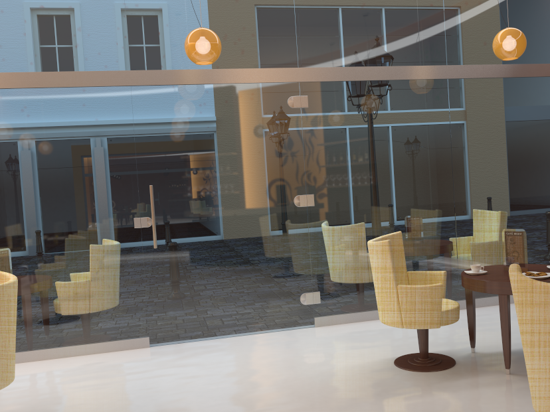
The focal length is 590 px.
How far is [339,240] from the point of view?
604 cm

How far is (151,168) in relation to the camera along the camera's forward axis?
18.6ft

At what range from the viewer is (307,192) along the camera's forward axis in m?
5.97

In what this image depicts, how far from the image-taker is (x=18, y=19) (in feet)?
17.8

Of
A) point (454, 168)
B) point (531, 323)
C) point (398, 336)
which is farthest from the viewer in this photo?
point (454, 168)

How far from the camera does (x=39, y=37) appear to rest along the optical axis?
17.9ft

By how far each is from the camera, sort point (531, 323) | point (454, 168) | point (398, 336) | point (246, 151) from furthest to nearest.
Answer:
point (454, 168) > point (246, 151) > point (398, 336) > point (531, 323)

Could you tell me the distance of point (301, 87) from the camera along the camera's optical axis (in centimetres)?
594

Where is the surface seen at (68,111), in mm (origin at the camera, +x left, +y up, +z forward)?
(1901, 877, 5527)

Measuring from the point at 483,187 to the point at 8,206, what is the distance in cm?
478

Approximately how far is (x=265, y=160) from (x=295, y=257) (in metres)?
1.02

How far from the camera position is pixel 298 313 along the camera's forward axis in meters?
5.98

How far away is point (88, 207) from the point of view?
18.3ft

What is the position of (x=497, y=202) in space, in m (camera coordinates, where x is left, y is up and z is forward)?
(-2.44, 0.04, 6.38)

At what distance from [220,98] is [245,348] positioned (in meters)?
2.40

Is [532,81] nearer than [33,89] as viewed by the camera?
No

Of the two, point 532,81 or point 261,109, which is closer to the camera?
point 261,109

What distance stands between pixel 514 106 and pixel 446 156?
3.26 ft

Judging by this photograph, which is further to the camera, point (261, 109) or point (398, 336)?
point (261, 109)

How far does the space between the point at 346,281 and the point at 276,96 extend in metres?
2.02

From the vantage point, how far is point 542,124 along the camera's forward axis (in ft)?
21.2

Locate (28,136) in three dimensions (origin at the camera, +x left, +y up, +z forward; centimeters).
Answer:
(224, 64, 546)

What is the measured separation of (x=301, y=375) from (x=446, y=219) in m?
2.66
